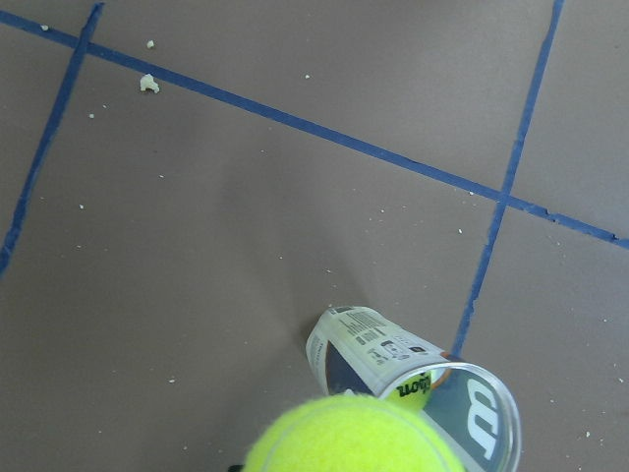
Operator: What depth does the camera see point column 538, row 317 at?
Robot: 44.4 cm.
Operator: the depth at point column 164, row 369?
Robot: 39.2 cm.
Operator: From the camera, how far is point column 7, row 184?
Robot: 37.4 cm.
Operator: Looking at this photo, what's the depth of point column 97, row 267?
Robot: 38.4 cm.
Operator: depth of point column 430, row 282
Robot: 42.7 cm.
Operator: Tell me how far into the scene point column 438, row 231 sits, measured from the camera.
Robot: 42.8 cm.
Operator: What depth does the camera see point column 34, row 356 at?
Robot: 37.6 cm.
